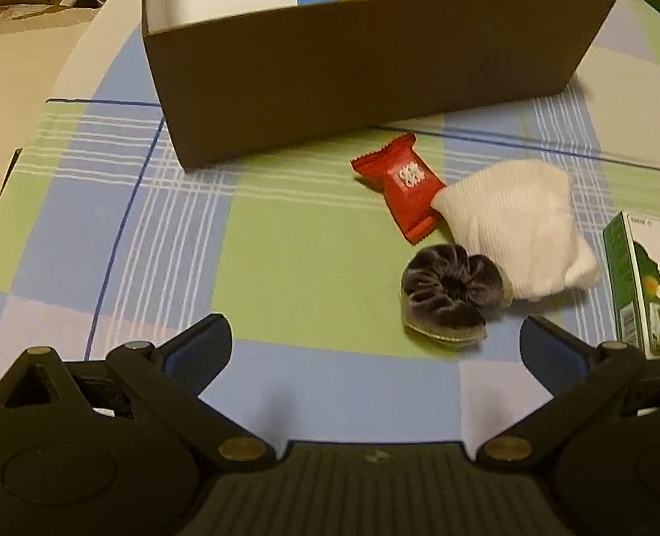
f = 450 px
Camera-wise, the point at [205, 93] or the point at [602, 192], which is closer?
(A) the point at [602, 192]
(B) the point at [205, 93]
B
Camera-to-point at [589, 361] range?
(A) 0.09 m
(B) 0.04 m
A
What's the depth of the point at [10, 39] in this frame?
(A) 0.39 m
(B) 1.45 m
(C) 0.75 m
C
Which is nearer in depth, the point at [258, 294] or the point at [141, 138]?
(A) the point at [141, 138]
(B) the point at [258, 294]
B
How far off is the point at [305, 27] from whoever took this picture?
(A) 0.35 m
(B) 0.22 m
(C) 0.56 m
B
